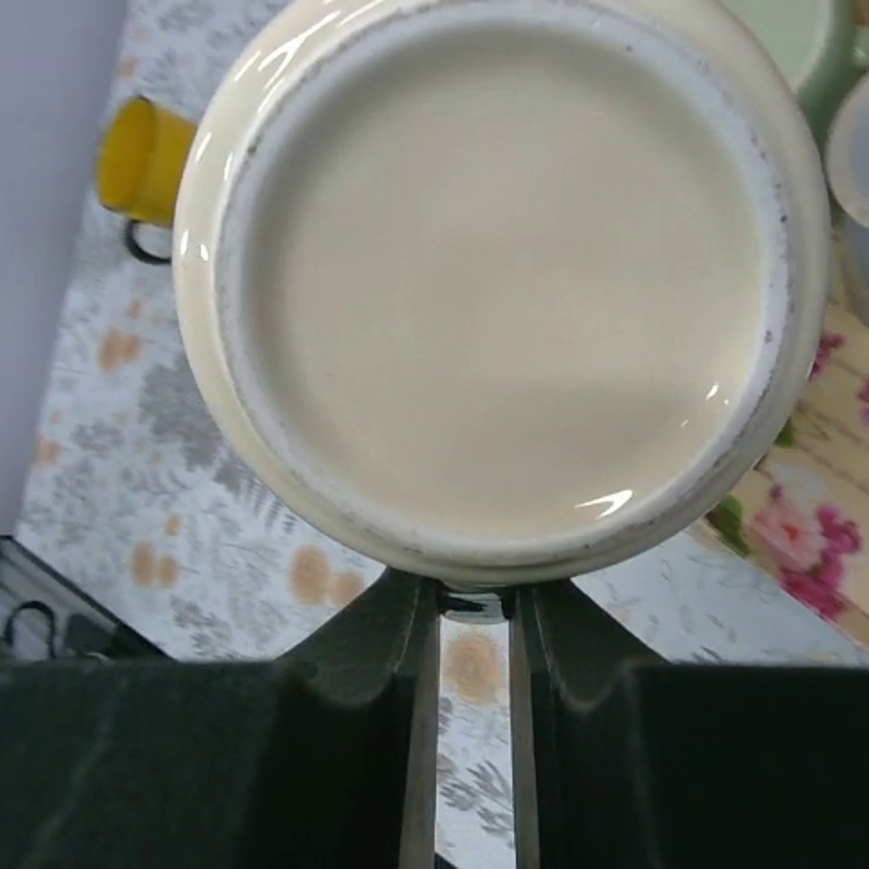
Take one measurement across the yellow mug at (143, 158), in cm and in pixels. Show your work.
Actual span ~ 10.6 cm
Edges: (126, 246), (154, 103)
Apparent span = sqrt((154 - 126)**2 + (246 - 103)**2) = 146 px
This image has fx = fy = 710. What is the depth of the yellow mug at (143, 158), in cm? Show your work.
Depth = focal length * actual span / apparent span = 710 * 10.6 / 146 = 51.5 cm
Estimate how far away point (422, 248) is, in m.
0.080
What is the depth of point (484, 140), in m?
0.076
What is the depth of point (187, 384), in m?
0.598
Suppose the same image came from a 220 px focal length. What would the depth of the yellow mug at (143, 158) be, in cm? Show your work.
Depth = focal length * actual span / apparent span = 220 * 10.6 / 146 = 16.0 cm
